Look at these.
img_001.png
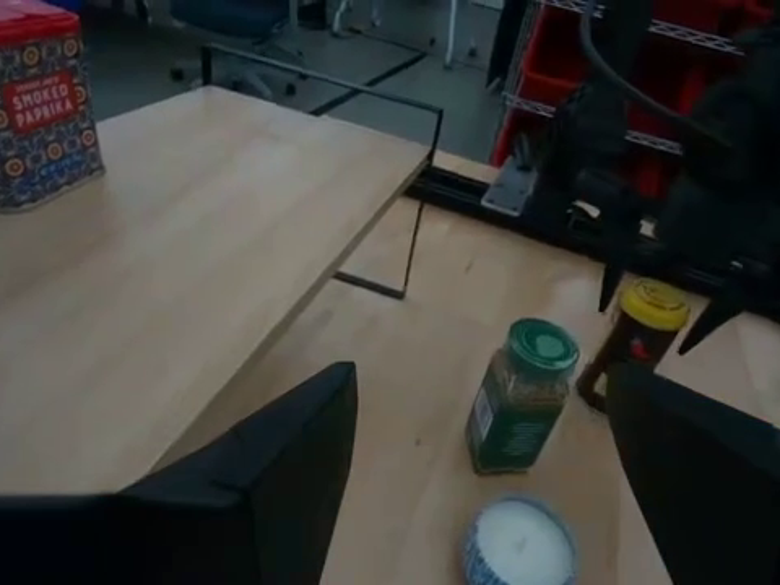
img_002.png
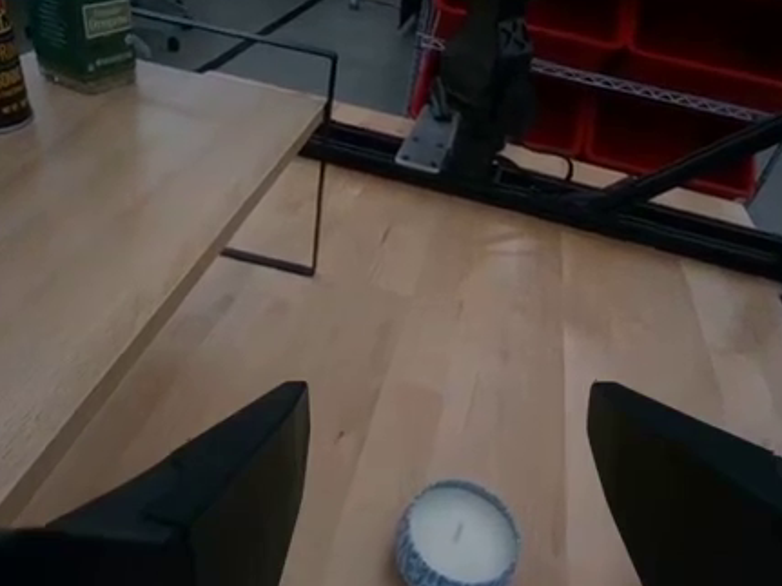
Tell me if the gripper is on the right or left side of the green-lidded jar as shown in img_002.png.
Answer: right
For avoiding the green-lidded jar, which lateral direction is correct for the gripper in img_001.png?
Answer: left
